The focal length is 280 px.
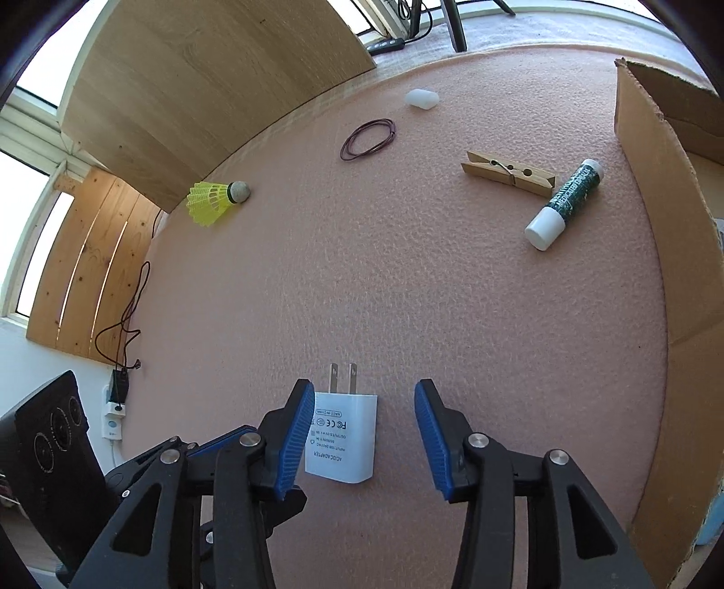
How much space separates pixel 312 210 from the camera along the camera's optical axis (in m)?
0.22

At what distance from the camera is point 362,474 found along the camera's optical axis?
0.411 ft

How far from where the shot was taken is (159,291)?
1.284ft

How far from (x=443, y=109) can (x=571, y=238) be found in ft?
0.50

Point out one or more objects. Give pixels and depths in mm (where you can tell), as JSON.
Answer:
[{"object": "white cap", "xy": [422, 98], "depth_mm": 184}, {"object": "wooden clothespin", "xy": [508, 174], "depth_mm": 130}, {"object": "white AC adapter", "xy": [341, 437], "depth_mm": 130}, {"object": "open cardboard box", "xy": [660, 217]}, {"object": "lip balm tube", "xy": [565, 204], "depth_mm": 107}, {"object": "yellow shuttlecock", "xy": [217, 199], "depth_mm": 281}]

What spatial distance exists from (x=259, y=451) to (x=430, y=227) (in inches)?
5.79

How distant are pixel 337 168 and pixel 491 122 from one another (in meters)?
0.14

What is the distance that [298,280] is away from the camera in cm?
20.5

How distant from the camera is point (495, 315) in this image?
12.9cm

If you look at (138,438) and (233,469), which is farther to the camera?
(138,438)

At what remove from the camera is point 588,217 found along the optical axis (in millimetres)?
110

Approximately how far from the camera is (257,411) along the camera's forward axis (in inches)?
7.62

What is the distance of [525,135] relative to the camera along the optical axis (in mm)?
140

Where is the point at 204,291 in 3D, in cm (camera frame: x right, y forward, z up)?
(-18.3, 28.7, 2.7)

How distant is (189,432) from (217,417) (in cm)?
6.9

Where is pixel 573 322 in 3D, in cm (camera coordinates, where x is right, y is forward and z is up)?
(10.1, 10.7, -0.4)

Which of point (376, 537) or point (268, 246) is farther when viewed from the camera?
point (268, 246)

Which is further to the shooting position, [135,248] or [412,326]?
[135,248]
